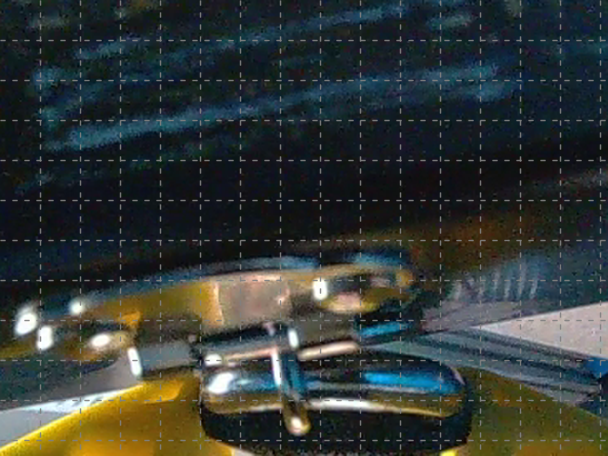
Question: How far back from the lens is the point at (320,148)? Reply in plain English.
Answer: Its depth is about 55 millimeters.

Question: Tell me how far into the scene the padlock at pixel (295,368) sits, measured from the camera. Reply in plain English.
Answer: About 74 millimeters.

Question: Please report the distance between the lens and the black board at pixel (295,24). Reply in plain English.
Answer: Depth: 53 millimeters.

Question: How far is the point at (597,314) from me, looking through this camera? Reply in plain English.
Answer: That's 596 millimeters.

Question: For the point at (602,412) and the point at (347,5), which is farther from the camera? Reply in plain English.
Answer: It would be the point at (602,412).

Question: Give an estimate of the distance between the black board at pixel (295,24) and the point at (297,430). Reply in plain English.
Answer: Best guess: 44 millimeters.

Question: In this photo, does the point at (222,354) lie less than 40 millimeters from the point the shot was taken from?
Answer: no

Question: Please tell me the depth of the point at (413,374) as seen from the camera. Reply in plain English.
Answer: The camera is 76 millimeters from the point at (413,374).

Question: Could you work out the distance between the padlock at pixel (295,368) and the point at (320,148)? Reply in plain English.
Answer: About 29 millimeters.

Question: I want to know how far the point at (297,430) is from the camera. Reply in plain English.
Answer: Somewhere near 73 millimeters.

